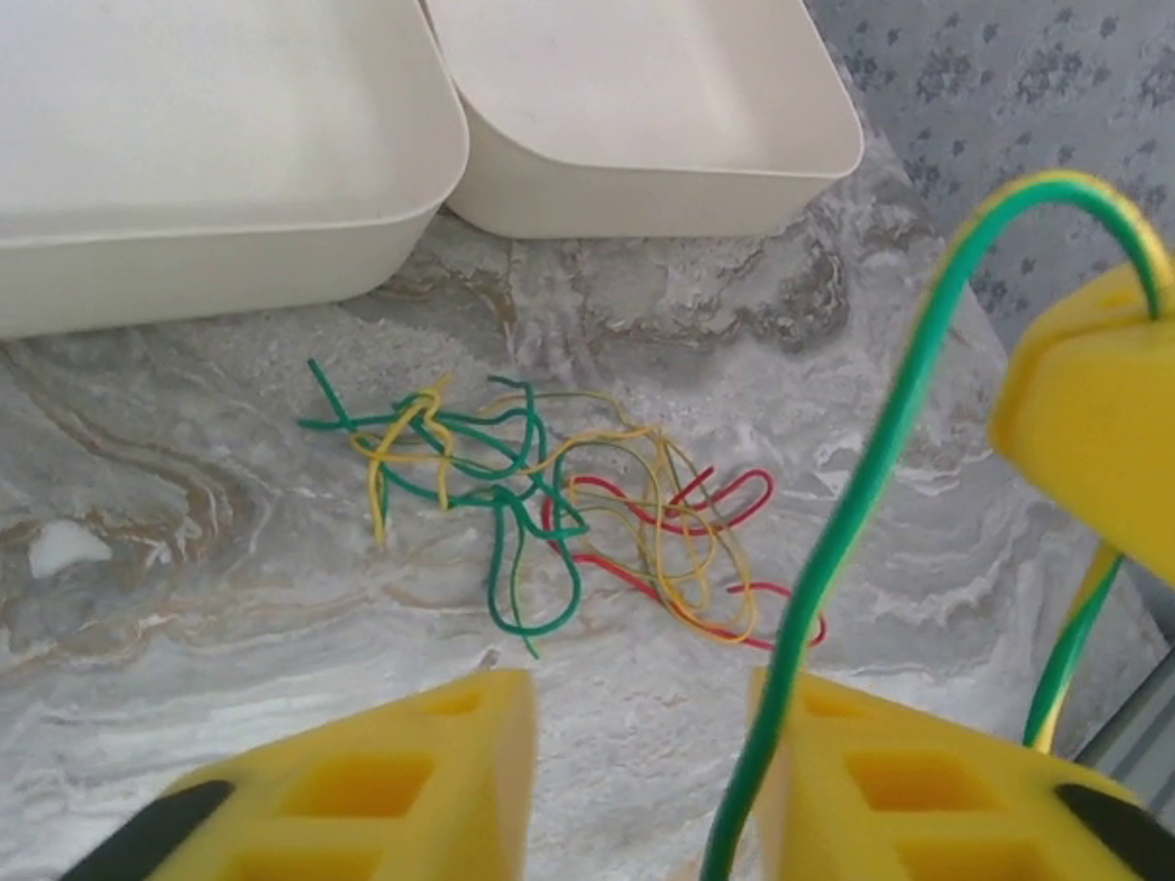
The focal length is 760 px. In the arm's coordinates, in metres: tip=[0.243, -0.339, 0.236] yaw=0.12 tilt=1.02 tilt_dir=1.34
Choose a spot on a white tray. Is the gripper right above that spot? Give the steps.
White tray: at (235, 130)
Going straight down, the gripper lands at: (333, 777)
Gap right in the picture ≈ -0.089 m
Gap up in the picture ≈ 0.254 m
Picture right, in the arm's axes = (cos(yaw), sin(yaw)) = (cos(0.12), sin(0.12)) = (0.993, 0.120)
Picture up, in the arm's axes = (-sin(yaw), cos(yaw)) = (-0.120, 0.993)
Move = gap right × picture right + gap up × picture up = -0.089 × (0.993, 0.120) + 0.254 × (-0.120, 0.993) = (-0.119, 0.242) m
New position = tip + move = (0.243, -0.339) + (-0.119, 0.242) = (0.124, -0.097) m
Distance to move = √((-0.119)² + 0.242²) = 0.270 m
Lined up (within 0.02 m)? 0.270 ≥ 0.02, so no
